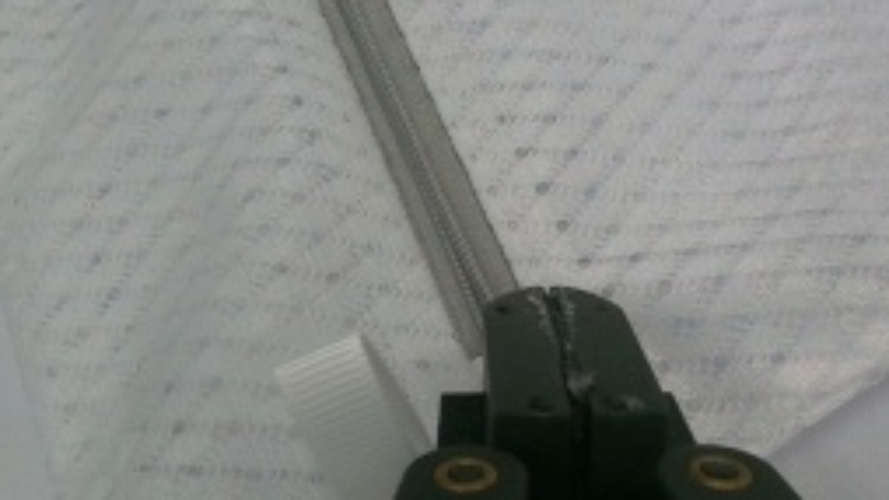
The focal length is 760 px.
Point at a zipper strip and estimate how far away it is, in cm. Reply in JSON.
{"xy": [449, 225], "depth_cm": 12.5}
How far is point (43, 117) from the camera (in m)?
0.16
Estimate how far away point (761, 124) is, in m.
0.13
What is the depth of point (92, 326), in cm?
13.4
